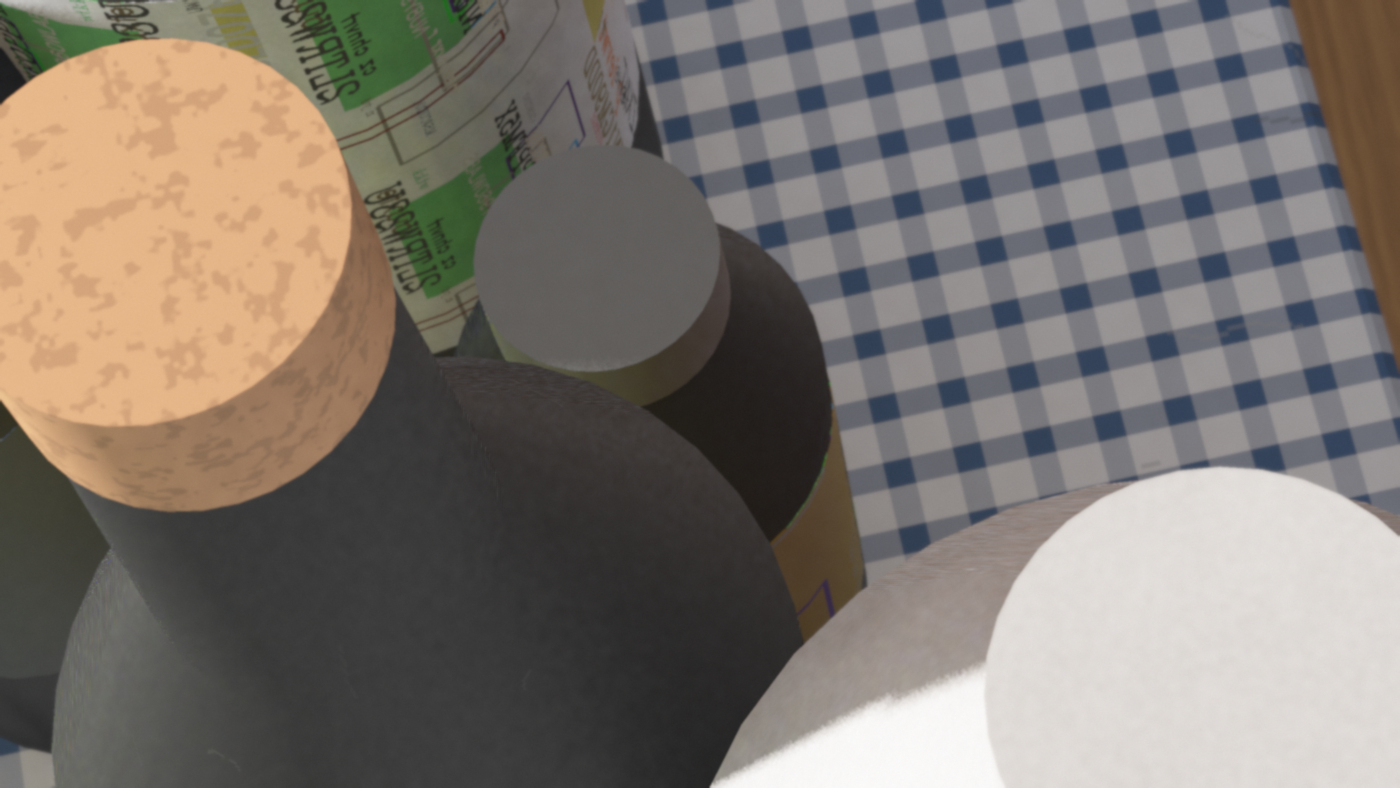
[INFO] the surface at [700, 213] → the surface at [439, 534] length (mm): 152
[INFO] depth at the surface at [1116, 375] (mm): 569
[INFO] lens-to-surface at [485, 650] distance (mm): 315
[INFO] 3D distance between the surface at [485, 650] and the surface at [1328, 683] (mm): 105
